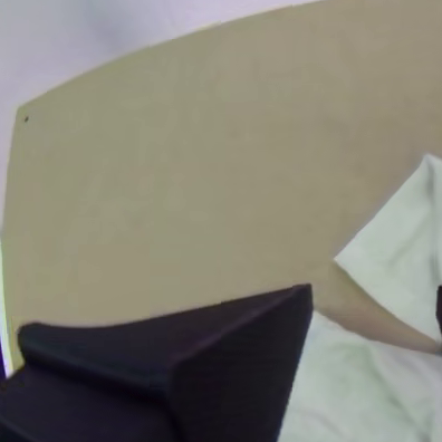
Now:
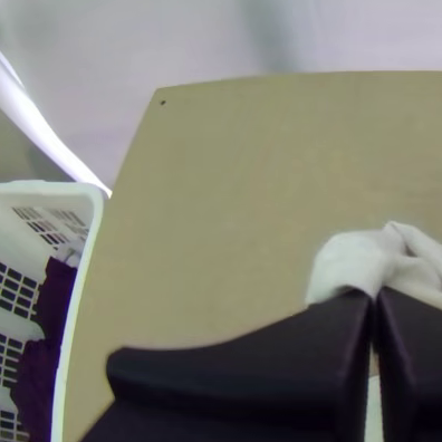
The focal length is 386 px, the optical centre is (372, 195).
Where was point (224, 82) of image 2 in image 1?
[79, 78]
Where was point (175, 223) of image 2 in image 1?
[68, 233]
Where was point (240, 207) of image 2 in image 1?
[121, 195]
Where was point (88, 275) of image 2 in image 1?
[8, 316]
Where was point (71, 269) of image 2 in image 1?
out of view
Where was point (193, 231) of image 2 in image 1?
[85, 235]
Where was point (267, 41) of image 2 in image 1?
[112, 27]
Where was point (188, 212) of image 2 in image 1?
[75, 218]
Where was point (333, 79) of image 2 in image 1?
[181, 45]
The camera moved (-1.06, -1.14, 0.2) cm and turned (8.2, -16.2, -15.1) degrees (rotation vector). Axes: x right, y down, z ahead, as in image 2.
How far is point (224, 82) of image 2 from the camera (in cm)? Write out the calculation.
Same point in image 1: (79, 78)
Lens distortion: too large to triangulate
Estimated depth ≈ 40.4 cm
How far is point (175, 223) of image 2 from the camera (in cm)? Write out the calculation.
Same point in image 1: (68, 233)
Lens distortion: too large to triangulate
Estimated depth ≈ 32.1 cm
